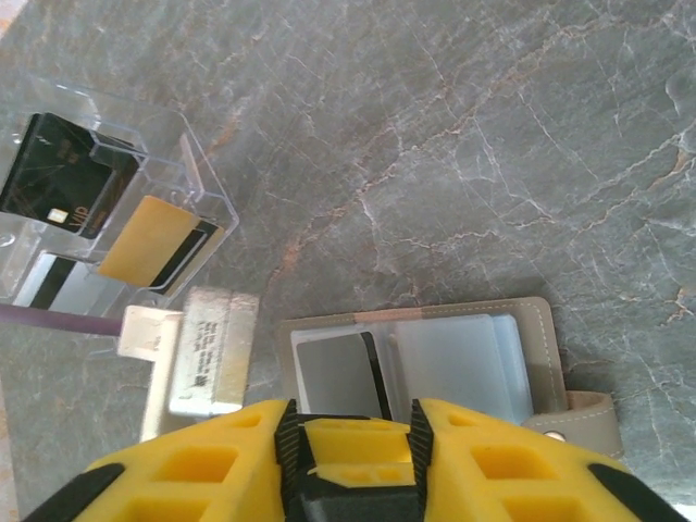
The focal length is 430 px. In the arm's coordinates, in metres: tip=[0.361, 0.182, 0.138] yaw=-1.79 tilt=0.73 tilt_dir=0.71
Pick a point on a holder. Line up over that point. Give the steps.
Holder: pixel (457, 360)
Spot straight below the gripper: (499, 332)
Offset right in the picture ≈ -0.019 m
Offset up in the picture ≈ -0.016 m
Picture right, in the arm's axes = (cos(yaw), sin(yaw)) = (cos(-1.79), sin(-1.79)) = (-0.217, -0.976)
Picture up, in the arm's axes = (-sin(yaw), cos(yaw)) = (0.976, -0.217)
Move = offset right × picture right + offset up × picture up = -0.019 × (-0.217, -0.976) + (-0.016) × (0.976, -0.217) = (-0.011, 0.022) m
New position = tip + move = (0.361, 0.182) + (-0.011, 0.022) = (0.350, 0.204) m
Distance to move = √((-0.011)² + 0.022²) = 0.025 m
Lined up already (within 0.02 m)? 0.025 ≥ 0.02, so no
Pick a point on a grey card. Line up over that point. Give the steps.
Grey card: pixel (332, 375)
Spot straight below the gripper: (499, 332)
Offset right in the picture ≈ -0.090 m
Offset up in the picture ≈ -0.036 m
Picture right, in the arm's axes = (cos(yaw), sin(yaw)) = (cos(-1.79), sin(-1.79)) = (-0.217, -0.976)
Picture up, in the arm's axes = (-sin(yaw), cos(yaw)) = (0.976, -0.217)
Move = offset right × picture right + offset up × picture up = -0.090 × (-0.217, -0.976) + (-0.036) × (0.976, -0.217) = (-0.016, 0.096) m
New position = tip + move = (0.361, 0.182) + (-0.016, 0.096) = (0.345, 0.278) m
Distance to move = √((-0.016)² + 0.096²) = 0.097 m
Lined up already (within 0.02 m)? 0.097 ≥ 0.02, so no
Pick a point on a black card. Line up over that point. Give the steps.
Black card: pixel (65, 179)
Spot straight below the gripper: (499, 332)
Offset right in the picture ≈ -0.245 m
Offset up in the picture ≈ 0.076 m
Picture right, in the arm's axes = (cos(yaw), sin(yaw)) = (cos(-1.79), sin(-1.79)) = (-0.217, -0.976)
Picture up, in the arm's axes = (-sin(yaw), cos(yaw)) = (0.976, -0.217)
Move = offset right × picture right + offset up × picture up = -0.245 × (-0.217, -0.976) + 0.076 × (0.976, -0.217) = (0.127, 0.223) m
New position = tip + move = (0.361, 0.182) + (0.127, 0.223) = (0.488, 0.405) m
Distance to move = √(0.127² + 0.223²) = 0.257 m
Lined up already (within 0.02 m)? 0.257 ≥ 0.02, so no
